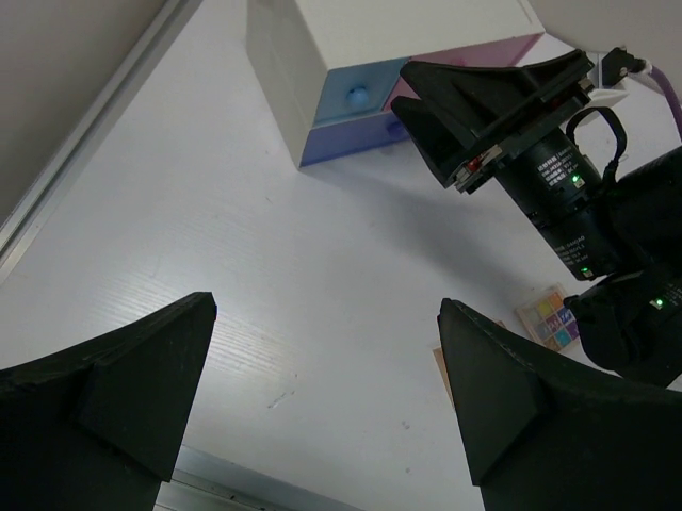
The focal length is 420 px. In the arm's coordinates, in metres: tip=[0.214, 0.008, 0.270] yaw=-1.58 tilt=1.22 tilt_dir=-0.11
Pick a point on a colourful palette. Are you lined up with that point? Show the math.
Colourful palette: at (550, 324)
Where the gripper would land, going straight down: (264, 365)
Offset right in the image ≈ 0.322 m
Offset up in the image ≈ 0.053 m
Image right, in the arm's axes = (cos(yaw), sin(yaw)) = (cos(-1.58), sin(-1.58)) = (-0.009, -1.000)
Image up, in the arm's axes = (-sin(yaw), cos(yaw)) = (1.000, -0.009)
Move = offset right * image right + offset up * image up = 0.322 * (-0.009, -1.000) + 0.053 * (1.000, -0.009) = (0.050, -0.322) m
Goal = tip + move = (0.214, 0.008) + (0.050, -0.322) = (0.264, -0.314) m
Length of the move = sqrt(0.050^2 + (-0.322)^2) = 0.326 m
Lined up (within 0.02 m)? 0.326 >= 0.02, so no
